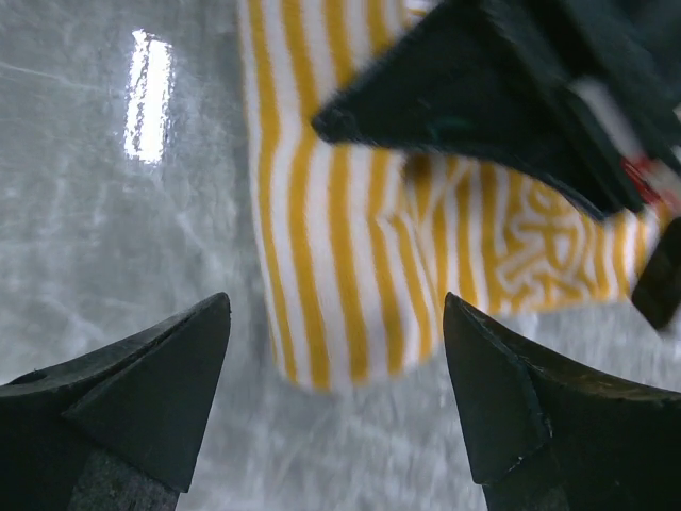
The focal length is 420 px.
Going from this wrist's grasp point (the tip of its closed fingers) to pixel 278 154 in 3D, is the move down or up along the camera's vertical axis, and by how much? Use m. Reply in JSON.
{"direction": "up", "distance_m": 0.062}

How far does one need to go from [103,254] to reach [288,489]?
0.167 meters

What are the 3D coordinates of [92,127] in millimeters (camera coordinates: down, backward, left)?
(-60, -197, 122)

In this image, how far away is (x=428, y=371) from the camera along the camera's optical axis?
0.836 feet

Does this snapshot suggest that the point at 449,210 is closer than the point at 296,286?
No

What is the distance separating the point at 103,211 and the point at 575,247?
0.266 metres

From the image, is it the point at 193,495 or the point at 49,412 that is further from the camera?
the point at 193,495

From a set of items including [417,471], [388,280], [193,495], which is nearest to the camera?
[388,280]

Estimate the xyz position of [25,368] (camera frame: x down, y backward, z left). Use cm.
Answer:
(5.7, -20.3, 15.9)

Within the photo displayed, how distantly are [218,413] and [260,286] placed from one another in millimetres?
74

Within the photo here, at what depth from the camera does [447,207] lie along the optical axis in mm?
234

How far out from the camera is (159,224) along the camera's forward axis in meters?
0.209

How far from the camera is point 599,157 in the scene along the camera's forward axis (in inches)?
5.31

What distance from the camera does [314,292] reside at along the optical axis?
195 millimetres

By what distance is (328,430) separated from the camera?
0.803ft

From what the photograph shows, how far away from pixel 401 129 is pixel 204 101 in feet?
0.341

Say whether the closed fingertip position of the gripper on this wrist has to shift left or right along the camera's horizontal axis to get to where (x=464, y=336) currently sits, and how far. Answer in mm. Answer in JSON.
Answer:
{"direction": "right", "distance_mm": 39}

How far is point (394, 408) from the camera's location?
0.829ft

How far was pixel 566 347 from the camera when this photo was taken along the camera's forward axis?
0.277 m

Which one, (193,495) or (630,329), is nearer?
(193,495)

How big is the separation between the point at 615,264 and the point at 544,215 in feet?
0.205

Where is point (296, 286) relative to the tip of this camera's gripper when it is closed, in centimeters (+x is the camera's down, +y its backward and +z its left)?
(-0.3, -4.6, 1.9)

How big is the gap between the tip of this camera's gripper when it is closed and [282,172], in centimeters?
7.1

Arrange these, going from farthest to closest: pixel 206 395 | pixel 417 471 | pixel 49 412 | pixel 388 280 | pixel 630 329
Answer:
pixel 630 329 → pixel 417 471 → pixel 388 280 → pixel 206 395 → pixel 49 412

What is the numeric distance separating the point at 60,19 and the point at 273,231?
13.7 centimetres

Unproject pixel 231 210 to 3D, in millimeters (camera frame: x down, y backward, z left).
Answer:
(-22, -216, 61)

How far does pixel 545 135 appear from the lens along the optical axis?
0.490ft
